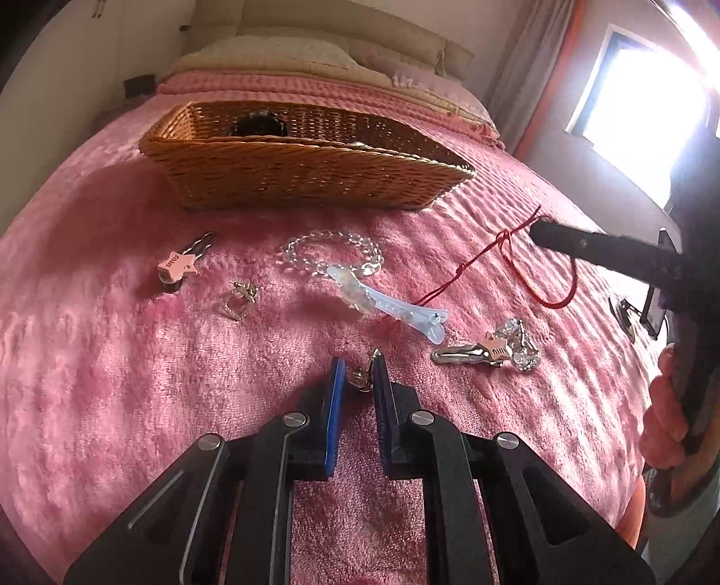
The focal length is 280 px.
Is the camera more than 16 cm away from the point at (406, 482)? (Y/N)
N
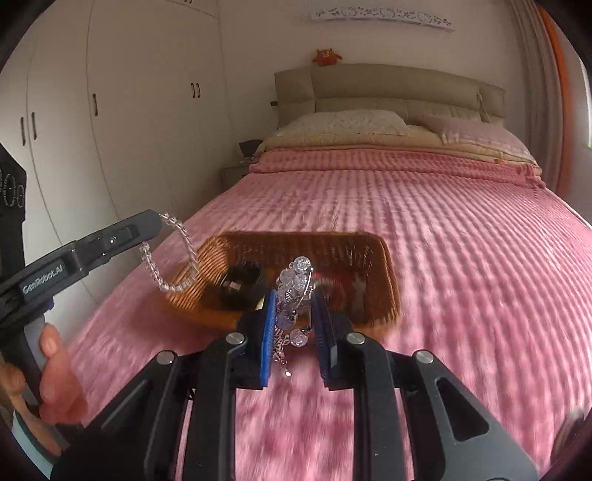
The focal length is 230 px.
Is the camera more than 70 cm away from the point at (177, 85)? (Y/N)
Y
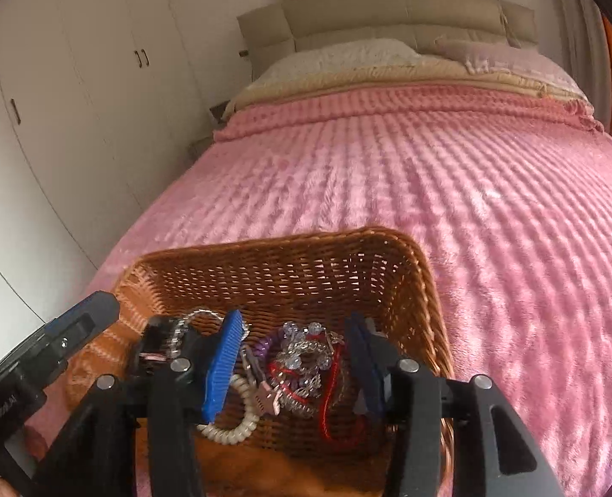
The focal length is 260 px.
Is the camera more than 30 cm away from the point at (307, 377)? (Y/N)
N
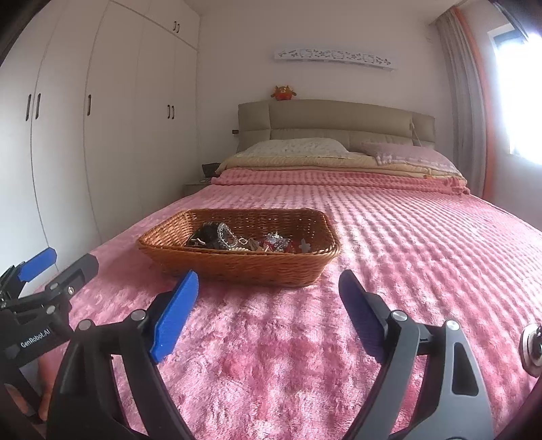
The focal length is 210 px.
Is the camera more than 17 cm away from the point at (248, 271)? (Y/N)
Y
